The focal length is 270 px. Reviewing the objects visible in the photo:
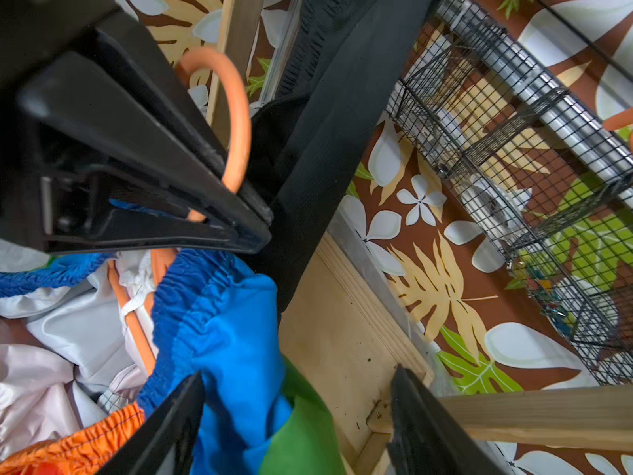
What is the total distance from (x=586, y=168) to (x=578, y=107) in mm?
77

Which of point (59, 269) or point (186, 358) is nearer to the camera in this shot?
point (186, 358)

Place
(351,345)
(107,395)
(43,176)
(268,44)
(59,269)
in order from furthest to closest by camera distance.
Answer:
1. (268,44)
2. (351,345)
3. (107,395)
4. (59,269)
5. (43,176)

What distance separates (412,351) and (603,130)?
0.383 metres

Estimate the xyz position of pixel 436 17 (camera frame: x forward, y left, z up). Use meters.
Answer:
(0.430, -0.182, 0.317)

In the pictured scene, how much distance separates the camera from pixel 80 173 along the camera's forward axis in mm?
63

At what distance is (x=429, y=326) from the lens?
0.621 meters

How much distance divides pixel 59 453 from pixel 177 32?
24.95 inches

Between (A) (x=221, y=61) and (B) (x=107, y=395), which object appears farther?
(B) (x=107, y=395)

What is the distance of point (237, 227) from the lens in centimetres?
10.0

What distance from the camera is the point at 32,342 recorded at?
0.566 feet

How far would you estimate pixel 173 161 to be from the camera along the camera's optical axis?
0.073 metres

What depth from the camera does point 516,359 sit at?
514 millimetres

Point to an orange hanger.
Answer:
[238,124]

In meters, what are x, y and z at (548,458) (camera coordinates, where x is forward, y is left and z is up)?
(0.523, -0.413, -0.371)

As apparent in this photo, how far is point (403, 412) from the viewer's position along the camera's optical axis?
0.296 ft

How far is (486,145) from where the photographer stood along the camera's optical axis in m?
0.448

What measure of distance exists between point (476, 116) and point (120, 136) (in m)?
0.510
